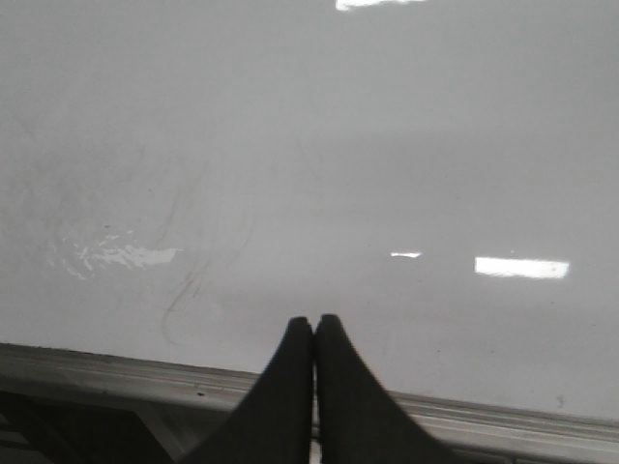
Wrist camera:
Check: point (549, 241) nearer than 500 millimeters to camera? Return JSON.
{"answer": true}

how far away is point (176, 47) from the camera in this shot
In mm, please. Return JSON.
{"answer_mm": 247}

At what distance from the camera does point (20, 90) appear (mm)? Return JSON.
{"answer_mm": 274}

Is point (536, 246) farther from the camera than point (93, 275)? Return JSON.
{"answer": false}

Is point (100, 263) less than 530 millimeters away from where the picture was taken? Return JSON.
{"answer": true}

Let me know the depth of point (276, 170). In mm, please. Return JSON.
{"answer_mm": 234}

